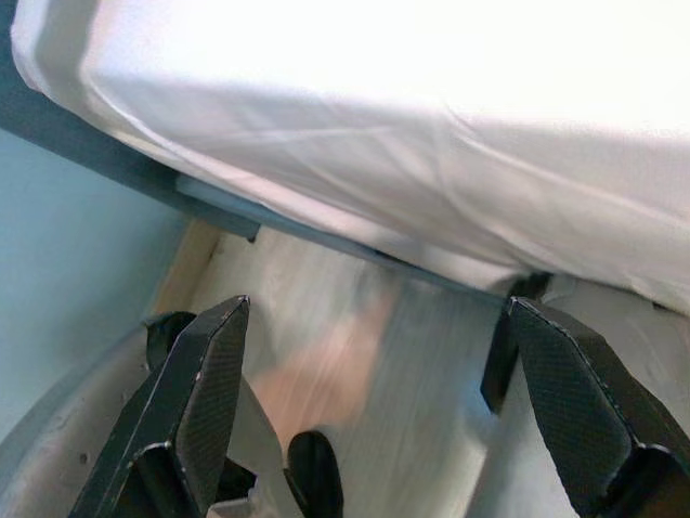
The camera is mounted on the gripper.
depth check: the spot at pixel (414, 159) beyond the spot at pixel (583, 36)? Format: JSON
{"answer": true}
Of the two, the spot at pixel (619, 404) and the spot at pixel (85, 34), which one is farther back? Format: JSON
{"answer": "spot at pixel (85, 34)"}
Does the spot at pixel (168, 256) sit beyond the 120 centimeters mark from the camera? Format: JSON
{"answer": false}
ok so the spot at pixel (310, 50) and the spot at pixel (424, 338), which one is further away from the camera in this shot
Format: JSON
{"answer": "spot at pixel (424, 338)"}
